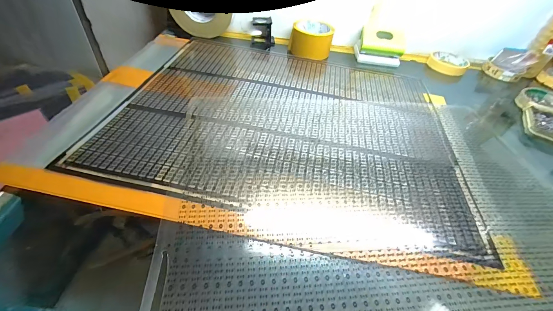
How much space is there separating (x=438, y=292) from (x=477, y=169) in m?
0.22

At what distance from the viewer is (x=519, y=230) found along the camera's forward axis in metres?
0.30

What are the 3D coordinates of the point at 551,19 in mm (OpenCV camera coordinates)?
(630, -311, 592)

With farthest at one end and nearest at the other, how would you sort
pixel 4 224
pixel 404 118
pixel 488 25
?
pixel 488 25 > pixel 404 118 > pixel 4 224

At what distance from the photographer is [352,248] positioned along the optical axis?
268 mm

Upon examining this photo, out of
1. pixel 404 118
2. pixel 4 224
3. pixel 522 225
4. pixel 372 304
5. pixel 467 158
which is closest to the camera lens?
pixel 372 304

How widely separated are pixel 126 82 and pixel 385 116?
447 mm

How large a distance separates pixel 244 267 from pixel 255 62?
1.755ft

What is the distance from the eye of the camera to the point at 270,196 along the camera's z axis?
0.30 metres

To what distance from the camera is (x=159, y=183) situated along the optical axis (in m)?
0.30

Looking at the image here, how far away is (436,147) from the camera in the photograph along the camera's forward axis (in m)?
0.40

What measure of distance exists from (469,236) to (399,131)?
0.602 feet

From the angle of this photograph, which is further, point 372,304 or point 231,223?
point 231,223

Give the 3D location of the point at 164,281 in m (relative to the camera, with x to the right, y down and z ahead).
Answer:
(-0.100, 0.113, 0.231)

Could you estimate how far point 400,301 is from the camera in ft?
0.78

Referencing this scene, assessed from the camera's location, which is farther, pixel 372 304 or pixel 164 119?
pixel 164 119

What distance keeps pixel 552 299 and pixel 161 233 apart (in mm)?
390

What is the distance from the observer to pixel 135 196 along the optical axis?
0.933 feet

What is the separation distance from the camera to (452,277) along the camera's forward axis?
255mm

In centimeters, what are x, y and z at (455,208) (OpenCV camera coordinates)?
(21.8, 6.5, 31.5)

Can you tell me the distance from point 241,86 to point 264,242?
297 mm

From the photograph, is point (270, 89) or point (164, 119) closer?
point (164, 119)

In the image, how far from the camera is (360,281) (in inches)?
9.70
